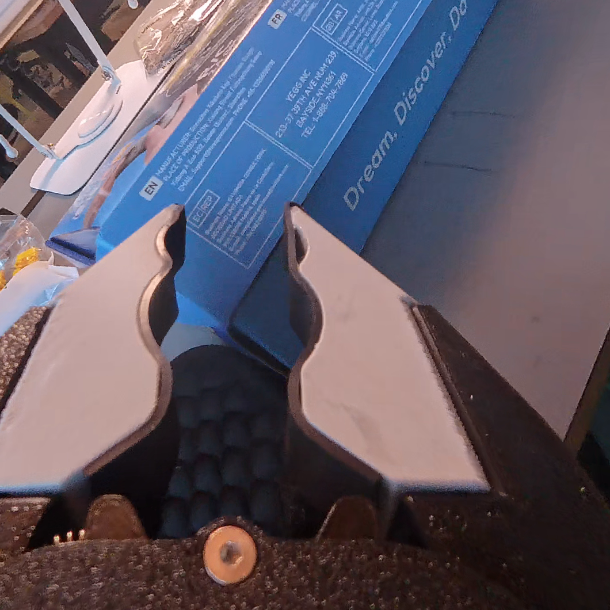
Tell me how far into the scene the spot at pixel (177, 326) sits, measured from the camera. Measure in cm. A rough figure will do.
Depth: 30 centimeters.
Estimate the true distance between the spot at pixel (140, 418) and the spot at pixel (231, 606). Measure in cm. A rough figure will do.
3 centimeters
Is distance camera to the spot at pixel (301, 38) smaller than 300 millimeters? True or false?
true
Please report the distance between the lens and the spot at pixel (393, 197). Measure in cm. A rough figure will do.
Somewhere near 27 centimeters.
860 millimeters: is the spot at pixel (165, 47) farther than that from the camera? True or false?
false
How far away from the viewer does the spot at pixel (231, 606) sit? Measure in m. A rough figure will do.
Roughly 0.05 meters from the viewpoint.
